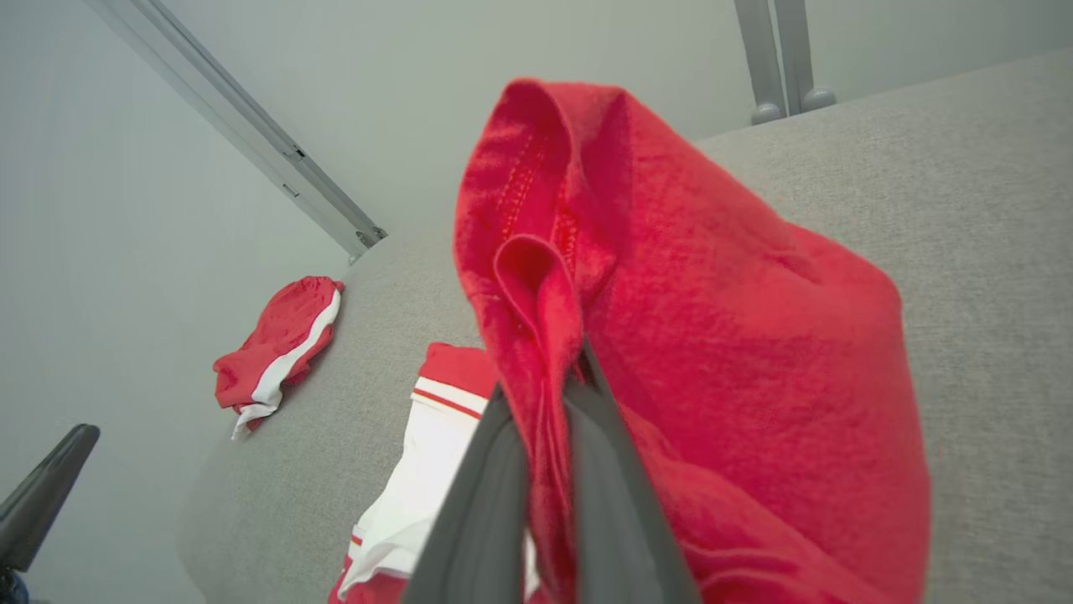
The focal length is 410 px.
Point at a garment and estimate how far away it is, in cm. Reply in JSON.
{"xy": [266, 366], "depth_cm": 45.6}
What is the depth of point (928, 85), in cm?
30.0
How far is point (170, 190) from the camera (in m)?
0.75
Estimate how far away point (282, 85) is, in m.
0.87
